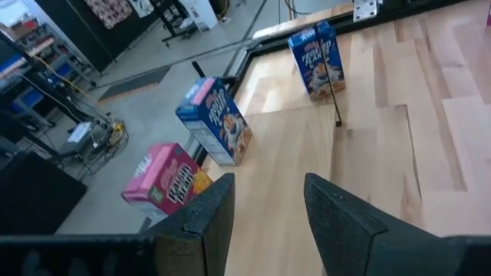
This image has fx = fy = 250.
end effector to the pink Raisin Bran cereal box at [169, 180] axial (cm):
14
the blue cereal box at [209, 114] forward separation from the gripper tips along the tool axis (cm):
23
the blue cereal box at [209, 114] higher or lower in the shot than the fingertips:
higher
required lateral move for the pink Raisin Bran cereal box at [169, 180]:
left
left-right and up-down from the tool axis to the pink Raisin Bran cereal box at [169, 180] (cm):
left by 9, then down by 8
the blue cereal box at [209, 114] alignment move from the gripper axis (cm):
left by 6, then down by 3
